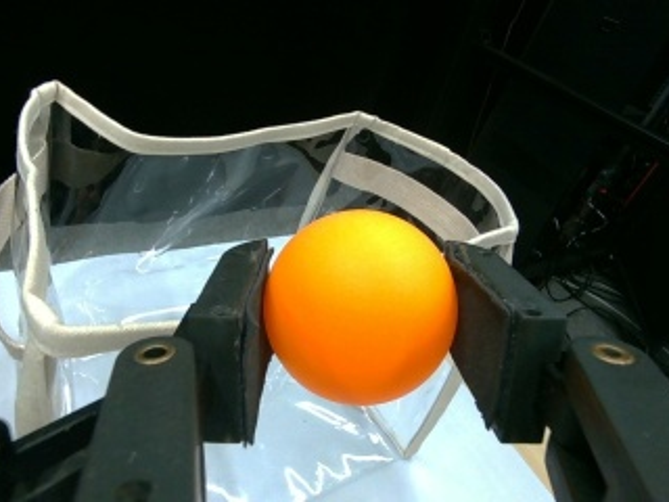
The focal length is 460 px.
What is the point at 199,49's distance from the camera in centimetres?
109.2

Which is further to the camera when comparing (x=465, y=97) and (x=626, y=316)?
(x=626, y=316)

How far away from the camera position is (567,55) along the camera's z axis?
46.58 inches

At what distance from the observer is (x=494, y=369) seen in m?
0.077

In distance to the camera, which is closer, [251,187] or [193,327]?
[193,327]

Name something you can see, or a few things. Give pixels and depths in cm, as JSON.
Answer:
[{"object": "ball", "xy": [358, 306], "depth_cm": 8.4}]

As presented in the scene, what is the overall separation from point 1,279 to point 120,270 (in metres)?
0.098

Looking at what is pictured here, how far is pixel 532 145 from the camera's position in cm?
136.4

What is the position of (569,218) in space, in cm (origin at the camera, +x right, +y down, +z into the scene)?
(87.3, -12.0, 171.1)

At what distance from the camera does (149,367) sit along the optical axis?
2.51 inches

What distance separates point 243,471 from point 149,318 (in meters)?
0.159

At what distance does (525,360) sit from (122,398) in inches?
2.34

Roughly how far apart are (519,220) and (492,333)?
156.9cm

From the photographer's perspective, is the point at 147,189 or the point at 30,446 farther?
the point at 147,189

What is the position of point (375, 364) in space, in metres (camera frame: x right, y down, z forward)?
(0.007, 0.021, 0.084)

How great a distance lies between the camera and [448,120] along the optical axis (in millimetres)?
1342

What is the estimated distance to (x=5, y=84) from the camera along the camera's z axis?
1.004 metres

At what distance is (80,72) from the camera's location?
1035mm
